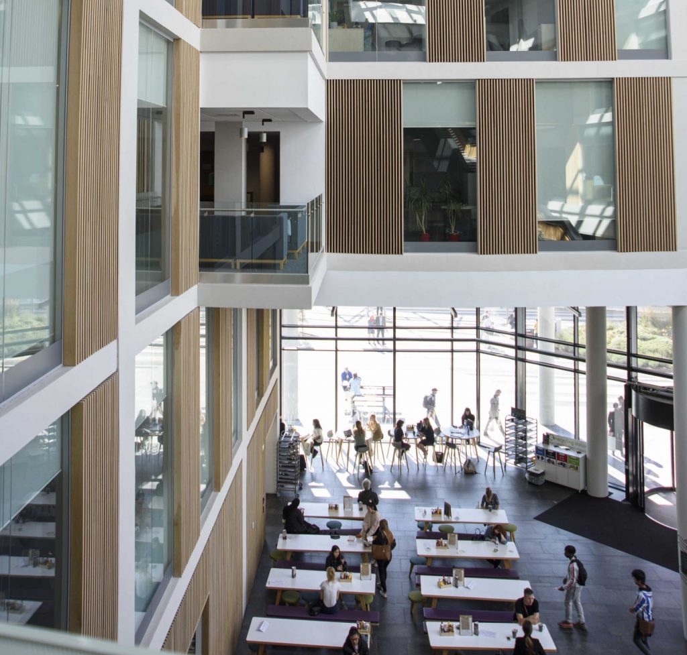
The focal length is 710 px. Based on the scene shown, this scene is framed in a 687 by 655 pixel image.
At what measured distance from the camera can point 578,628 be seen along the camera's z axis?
11383 millimetres

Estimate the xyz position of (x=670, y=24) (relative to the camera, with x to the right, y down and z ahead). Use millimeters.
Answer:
(5670, -5257, 12359)

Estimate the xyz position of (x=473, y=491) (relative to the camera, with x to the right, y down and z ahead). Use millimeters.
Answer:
(3106, 3912, 16969)

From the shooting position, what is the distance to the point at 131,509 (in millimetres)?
5746

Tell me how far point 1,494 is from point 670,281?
39.0ft

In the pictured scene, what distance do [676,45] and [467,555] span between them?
9.63 meters

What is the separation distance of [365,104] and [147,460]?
28.0 feet

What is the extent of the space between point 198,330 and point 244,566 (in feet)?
17.9

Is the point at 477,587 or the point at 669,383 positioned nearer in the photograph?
the point at 477,587

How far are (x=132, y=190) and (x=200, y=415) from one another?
11.2ft

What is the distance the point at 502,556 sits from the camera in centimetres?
1240

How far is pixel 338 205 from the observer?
13000 millimetres

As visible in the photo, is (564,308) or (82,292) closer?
(82,292)

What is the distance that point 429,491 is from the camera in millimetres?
17062

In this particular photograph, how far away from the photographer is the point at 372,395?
21.5 metres

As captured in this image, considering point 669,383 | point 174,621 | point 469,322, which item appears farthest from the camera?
point 469,322

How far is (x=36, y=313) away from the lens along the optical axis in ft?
13.7

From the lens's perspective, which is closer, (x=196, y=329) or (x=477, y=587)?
(x=196, y=329)

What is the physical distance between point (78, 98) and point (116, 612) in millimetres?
3643

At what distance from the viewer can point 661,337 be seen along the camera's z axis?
16016 millimetres

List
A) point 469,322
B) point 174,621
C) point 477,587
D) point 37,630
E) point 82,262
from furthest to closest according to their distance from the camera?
point 469,322
point 477,587
point 174,621
point 82,262
point 37,630

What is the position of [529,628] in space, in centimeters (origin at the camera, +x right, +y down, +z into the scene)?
(237, 384, 909)

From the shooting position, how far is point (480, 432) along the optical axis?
20.4 meters
